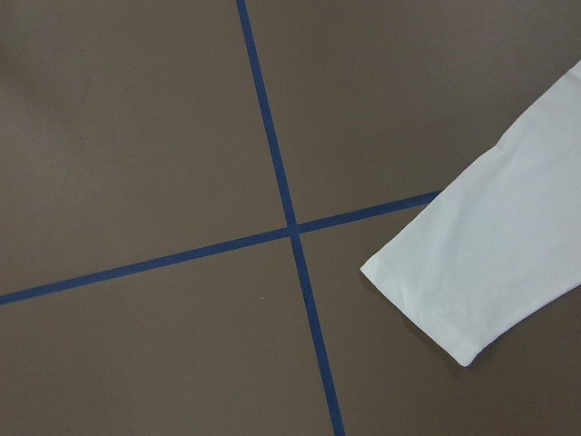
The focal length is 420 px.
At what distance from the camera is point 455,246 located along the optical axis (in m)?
0.410

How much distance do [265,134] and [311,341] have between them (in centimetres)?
21.9

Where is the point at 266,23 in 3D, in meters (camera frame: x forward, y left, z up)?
(0.477, 0.028, 0.223)

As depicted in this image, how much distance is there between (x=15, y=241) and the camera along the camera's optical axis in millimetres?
460

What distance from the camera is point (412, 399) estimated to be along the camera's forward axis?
0.390 metres

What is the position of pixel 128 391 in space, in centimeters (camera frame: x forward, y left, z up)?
(41.8, 16.1, -16.9)

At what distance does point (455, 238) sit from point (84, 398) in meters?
0.400

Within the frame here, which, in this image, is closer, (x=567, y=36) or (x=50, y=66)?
(x=567, y=36)

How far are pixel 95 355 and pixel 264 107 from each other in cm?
31.2

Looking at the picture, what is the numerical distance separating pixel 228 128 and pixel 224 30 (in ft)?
0.390

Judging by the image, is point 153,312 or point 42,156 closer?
point 153,312

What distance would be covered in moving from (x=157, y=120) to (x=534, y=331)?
0.437m

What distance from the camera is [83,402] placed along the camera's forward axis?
1.379 feet

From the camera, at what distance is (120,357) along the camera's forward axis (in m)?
0.425

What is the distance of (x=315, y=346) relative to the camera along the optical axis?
40.7 centimetres

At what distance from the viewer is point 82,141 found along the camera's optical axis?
0.474 m

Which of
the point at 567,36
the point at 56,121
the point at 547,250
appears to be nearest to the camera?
the point at 547,250

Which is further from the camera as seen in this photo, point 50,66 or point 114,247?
point 50,66

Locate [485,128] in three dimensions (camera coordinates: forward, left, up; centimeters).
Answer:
(42.9, -19.7, 9.4)

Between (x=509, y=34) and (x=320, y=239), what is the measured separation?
29.6 cm

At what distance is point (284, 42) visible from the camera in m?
0.471

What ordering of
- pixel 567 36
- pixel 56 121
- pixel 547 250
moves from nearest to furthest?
pixel 547 250 → pixel 567 36 → pixel 56 121

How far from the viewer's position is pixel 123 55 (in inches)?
19.23
